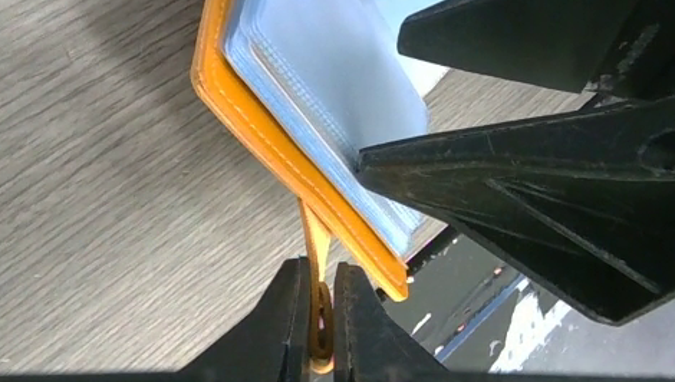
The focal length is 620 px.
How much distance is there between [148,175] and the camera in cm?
18.4

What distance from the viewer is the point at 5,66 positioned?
0.493ft

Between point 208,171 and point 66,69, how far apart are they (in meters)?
0.054

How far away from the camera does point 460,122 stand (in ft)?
0.888

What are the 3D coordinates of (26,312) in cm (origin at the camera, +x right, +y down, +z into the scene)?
(-8.8, 3.4, 17.3)

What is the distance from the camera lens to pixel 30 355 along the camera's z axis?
0.585 ft

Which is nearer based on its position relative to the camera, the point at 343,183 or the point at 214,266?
the point at 343,183

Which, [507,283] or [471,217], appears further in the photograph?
[507,283]

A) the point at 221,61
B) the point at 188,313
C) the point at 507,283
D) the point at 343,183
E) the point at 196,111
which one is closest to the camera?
the point at 221,61

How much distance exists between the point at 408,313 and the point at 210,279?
0.373ft

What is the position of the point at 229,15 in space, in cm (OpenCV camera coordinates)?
(-2.4, -4.0, 13.9)

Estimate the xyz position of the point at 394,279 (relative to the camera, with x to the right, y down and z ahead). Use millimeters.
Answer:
(17, 26, 184)

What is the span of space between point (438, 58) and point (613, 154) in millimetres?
85

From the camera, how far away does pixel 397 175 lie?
16.1 cm

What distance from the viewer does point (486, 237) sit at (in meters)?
0.168

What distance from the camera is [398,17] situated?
8.30 inches

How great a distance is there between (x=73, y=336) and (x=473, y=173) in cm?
12.7

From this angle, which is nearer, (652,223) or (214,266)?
(652,223)

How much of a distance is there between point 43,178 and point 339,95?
0.270ft

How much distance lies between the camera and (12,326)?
0.172 metres

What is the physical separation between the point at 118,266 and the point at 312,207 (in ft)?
0.239

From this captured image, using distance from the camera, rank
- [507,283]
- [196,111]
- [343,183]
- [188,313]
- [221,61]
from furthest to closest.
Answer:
[507,283], [188,313], [196,111], [343,183], [221,61]

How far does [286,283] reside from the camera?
4.85 inches
